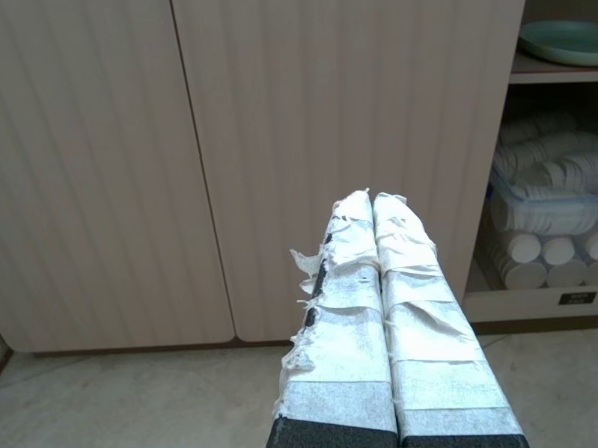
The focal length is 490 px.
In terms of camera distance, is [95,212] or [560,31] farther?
[560,31]

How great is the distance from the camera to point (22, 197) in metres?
0.740

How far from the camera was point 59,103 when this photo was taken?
25.69 inches

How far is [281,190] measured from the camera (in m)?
0.734

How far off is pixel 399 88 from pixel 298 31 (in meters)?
0.150

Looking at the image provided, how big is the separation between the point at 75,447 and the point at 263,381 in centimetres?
33.2

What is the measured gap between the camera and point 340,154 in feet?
2.299

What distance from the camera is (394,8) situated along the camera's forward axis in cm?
58.4

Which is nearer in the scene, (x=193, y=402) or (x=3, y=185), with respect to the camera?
(x=3, y=185)

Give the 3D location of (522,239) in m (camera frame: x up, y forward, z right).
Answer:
(-0.029, 0.887, 0.418)

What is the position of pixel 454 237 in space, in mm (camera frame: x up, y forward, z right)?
(-23, 798, 260)

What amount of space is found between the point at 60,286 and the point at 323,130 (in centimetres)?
52.6

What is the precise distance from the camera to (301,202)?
748 mm

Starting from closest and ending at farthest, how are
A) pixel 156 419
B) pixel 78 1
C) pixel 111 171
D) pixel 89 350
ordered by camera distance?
pixel 78 1, pixel 111 171, pixel 156 419, pixel 89 350

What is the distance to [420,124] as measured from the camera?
67.3 cm

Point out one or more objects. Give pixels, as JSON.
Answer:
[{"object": "dish", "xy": [580, 43]}]

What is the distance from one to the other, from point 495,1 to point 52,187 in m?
0.647

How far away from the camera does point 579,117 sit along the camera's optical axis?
1101 millimetres
